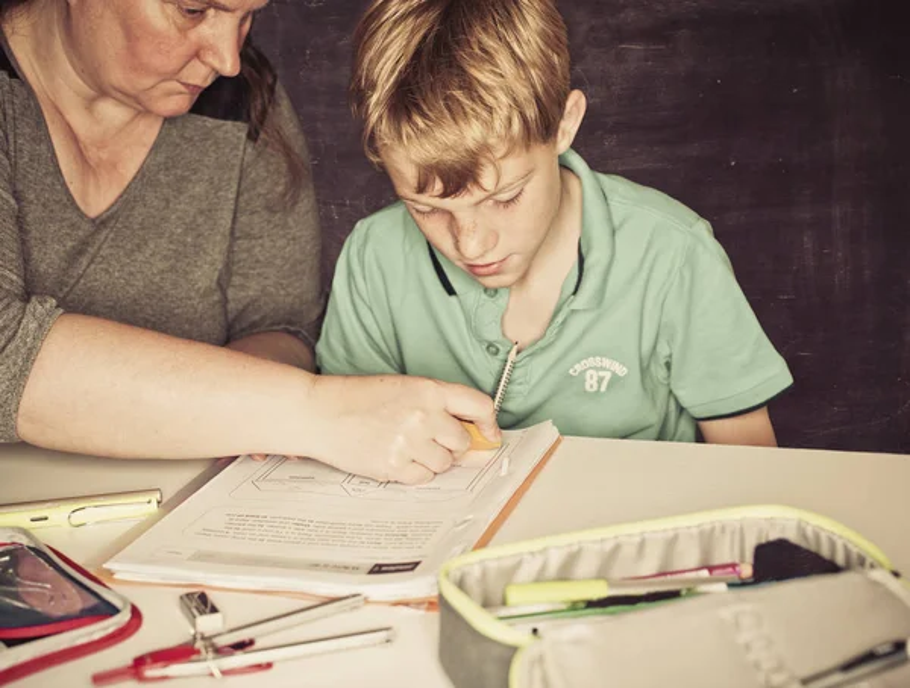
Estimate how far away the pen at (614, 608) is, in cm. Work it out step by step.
Edges: (492, 612), (706, 591)
Real size across the line of sight ≈ 13.5 cm
Size in pixels = √((706 − 492)² + (612 − 591)²) = 215 px
Focal length ≈ 1040 px
Depth = focal length × real size / size in pixels = 1040 × 13.5 / 215 = 65.3 cm
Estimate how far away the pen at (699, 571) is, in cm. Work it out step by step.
Edges: (627, 578), (750, 577)
Real size across the line of sight ≈ 8.2 cm
Size in pixels = √((750 − 627)² + (578 − 577)²) = 123 px
Depth = focal length × real size / size in pixels = 1040 × 8.2 / 123 = 69.3 cm
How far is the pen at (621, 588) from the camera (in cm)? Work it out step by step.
Edges: (504, 595), (733, 581)
Real size across the line of sight ≈ 14.2 cm
Size in pixels = √((733 − 504)² + (595 − 581)²) = 229 px
Depth = focal length × real size / size in pixels = 1040 × 14.2 / 229 = 64.5 cm
